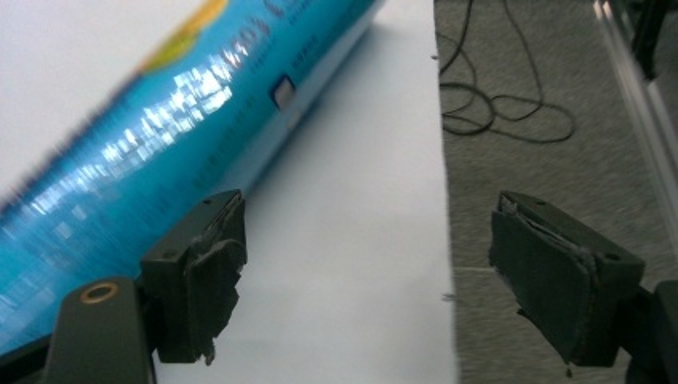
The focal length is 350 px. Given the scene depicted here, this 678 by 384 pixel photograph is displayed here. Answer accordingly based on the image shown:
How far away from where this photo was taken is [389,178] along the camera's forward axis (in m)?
0.172

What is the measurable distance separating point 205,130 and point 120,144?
2.5cm

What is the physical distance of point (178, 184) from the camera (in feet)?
0.366

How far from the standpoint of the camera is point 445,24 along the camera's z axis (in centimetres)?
110.8

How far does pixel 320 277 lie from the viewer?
153 millimetres

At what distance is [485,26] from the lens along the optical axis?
1101 millimetres

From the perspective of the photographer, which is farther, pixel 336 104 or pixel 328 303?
pixel 336 104

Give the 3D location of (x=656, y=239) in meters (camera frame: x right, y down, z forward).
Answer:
(0.734, 0.110, 0.797)

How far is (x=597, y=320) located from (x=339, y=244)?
0.349 feet

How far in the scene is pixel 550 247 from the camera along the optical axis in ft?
0.237

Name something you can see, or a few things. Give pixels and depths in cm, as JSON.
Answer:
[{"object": "box", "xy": [159, 144], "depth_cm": 10.9}]

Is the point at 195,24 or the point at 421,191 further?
the point at 421,191

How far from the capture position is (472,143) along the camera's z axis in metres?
0.924

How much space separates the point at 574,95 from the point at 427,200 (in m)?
1.062

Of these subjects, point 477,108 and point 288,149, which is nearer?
point 288,149

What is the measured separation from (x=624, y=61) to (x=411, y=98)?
120.2 centimetres

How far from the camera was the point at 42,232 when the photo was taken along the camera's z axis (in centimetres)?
9.6

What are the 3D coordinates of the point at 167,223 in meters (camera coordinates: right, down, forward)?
(-0.053, 0.010, 0.107)
